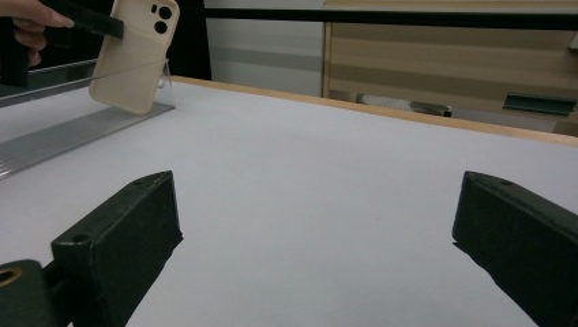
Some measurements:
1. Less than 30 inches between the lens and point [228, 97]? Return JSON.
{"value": true}
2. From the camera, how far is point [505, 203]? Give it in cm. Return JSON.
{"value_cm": 7.7}
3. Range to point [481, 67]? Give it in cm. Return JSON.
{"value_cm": 119.5}
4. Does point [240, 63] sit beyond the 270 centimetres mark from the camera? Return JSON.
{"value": false}
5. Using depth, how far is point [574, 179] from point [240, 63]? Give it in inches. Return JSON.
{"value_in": 65.2}
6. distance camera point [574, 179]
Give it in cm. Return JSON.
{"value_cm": 27.5}
